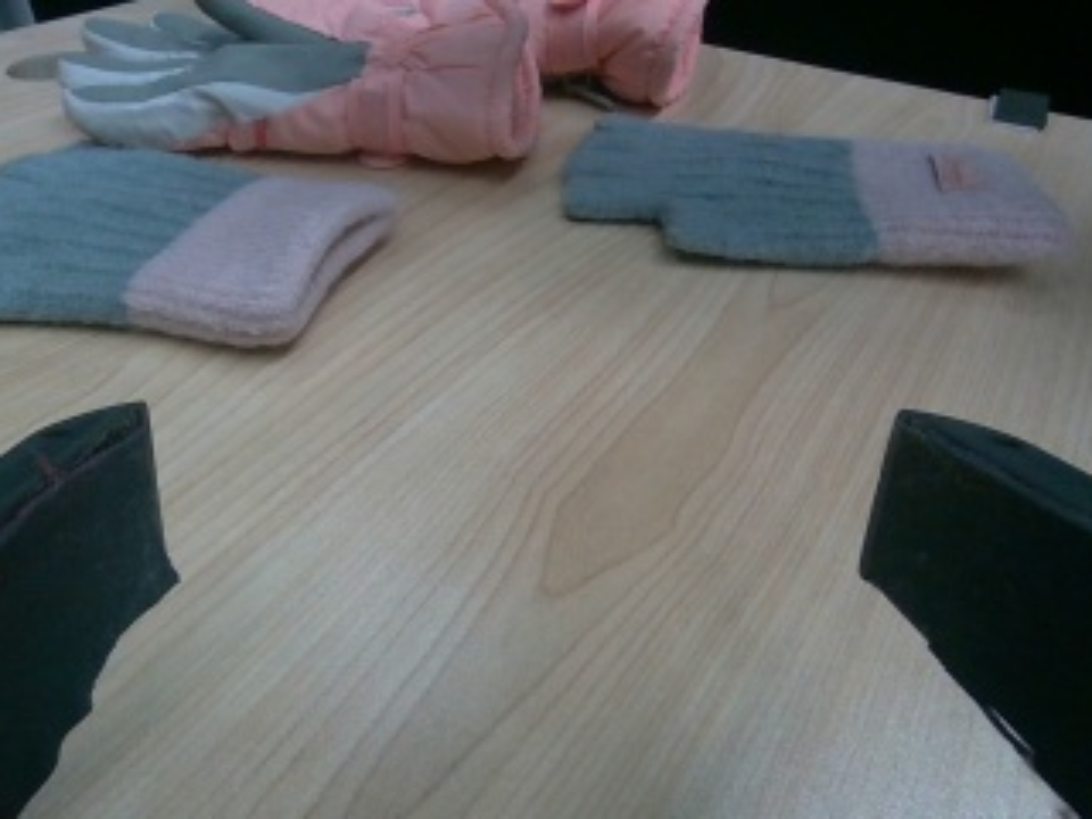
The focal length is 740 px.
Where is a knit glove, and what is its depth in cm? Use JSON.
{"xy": [400, 87], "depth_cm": 27.3}
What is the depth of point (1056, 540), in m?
0.06
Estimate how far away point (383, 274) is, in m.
0.24
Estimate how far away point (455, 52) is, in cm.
27.2
